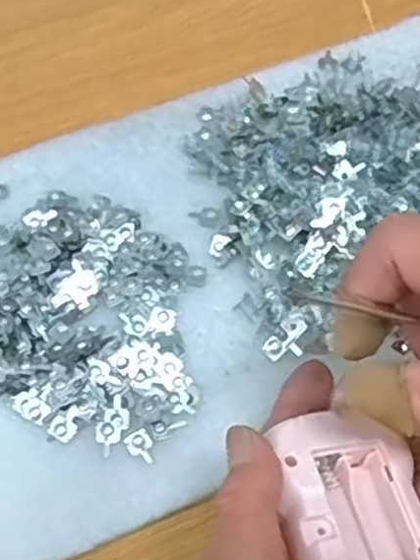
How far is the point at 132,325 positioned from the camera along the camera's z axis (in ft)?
1.007

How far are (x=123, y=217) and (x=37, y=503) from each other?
13.2cm

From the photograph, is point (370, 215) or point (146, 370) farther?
point (370, 215)

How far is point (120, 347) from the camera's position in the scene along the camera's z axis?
29.9 cm

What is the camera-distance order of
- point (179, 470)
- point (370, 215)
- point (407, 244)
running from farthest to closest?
point (370, 215), point (179, 470), point (407, 244)

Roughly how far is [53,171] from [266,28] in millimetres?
151

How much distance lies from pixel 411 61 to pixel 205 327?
0.191 m

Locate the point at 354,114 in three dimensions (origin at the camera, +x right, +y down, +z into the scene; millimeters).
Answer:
(71, -80, 361)

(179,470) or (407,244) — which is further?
(179,470)

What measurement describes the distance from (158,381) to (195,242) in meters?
0.071

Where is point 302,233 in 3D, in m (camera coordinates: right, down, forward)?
(0.041, -0.020, 0.323)

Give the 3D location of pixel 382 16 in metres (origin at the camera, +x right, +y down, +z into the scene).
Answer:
(0.098, -0.148, 0.426)

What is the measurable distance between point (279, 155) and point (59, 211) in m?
0.106

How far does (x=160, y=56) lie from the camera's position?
405 millimetres

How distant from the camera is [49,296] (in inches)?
12.27

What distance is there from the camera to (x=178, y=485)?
0.277 meters

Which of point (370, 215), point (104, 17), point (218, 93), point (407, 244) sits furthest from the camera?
point (104, 17)

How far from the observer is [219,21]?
16.45 inches

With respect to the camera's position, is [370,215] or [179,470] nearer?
[179,470]

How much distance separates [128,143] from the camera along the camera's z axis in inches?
14.27

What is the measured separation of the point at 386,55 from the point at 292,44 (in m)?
0.051

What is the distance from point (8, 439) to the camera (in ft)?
0.929

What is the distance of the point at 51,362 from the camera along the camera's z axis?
0.295 metres
